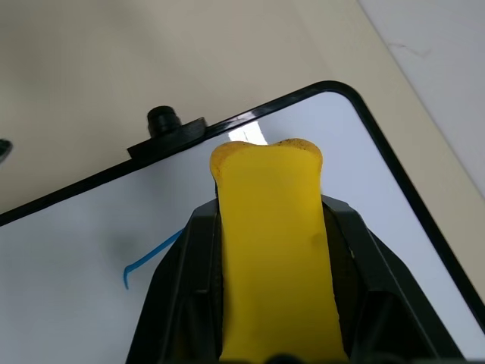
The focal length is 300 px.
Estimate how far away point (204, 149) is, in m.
0.129
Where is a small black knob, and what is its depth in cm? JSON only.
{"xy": [164, 121], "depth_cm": 12.6}
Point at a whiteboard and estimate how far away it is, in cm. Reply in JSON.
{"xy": [63, 246], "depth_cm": 12.2}
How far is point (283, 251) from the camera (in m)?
0.080
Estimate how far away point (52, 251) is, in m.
0.122
